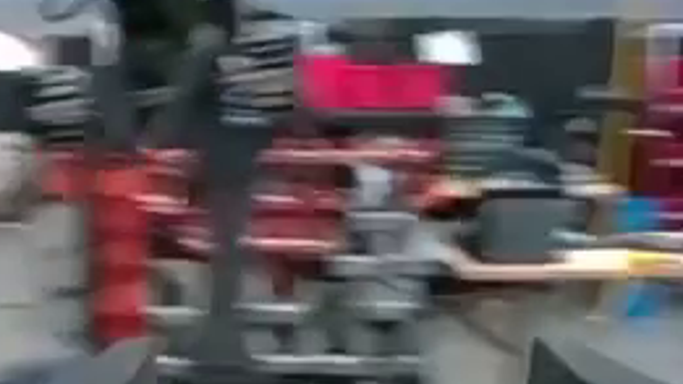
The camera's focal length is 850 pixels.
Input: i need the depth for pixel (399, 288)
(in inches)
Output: 96.5 inches
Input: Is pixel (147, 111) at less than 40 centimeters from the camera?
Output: no
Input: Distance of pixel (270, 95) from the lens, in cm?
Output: 56.6 centimeters
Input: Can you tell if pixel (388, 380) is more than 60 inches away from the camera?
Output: yes
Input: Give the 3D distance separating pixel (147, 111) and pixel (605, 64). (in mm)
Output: 4657 millimeters
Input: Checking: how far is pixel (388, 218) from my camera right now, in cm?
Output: 237.6 centimeters
